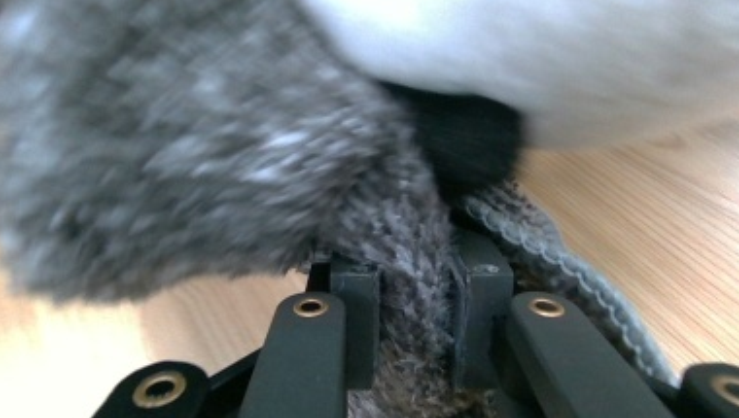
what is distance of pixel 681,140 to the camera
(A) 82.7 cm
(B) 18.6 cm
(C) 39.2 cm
(B)
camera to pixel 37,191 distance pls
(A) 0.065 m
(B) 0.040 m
(A)
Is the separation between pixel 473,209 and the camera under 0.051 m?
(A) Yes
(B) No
(B)
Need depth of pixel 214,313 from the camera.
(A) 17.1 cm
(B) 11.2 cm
(A)
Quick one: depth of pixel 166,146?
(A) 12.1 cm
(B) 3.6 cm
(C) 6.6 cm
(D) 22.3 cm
(C)
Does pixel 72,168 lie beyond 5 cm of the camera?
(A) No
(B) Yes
(B)
